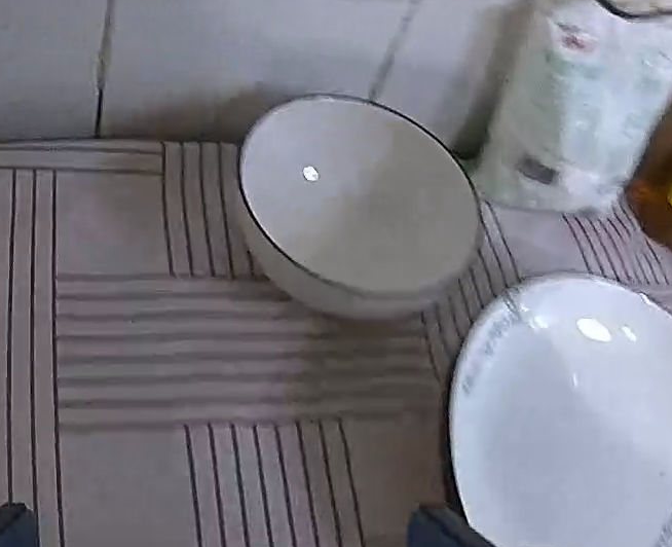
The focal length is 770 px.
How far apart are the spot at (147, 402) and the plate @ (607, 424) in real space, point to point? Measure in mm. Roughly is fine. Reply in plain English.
A straight line from the spot at (147, 402) to the plate @ (607, 424) would be 243 millimeters long.
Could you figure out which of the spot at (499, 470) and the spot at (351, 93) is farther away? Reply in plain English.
Seen from the camera, of the spot at (499, 470) and the spot at (351, 93) the further one is the spot at (351, 93).
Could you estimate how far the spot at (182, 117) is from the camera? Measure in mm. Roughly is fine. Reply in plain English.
The photo places the spot at (182, 117) at a depth of 415 millimeters.
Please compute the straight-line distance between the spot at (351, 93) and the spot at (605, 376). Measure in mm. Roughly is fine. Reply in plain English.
Going straight from the spot at (351, 93) to the spot at (605, 376) covers 210 millimeters.
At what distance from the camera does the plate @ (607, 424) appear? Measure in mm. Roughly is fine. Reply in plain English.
In this image, the depth of the plate @ (607, 424) is roughly 397 millimeters.
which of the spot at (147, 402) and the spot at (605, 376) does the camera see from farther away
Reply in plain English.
Of the spot at (147, 402) and the spot at (605, 376), the one with the larger depth is the spot at (605, 376).
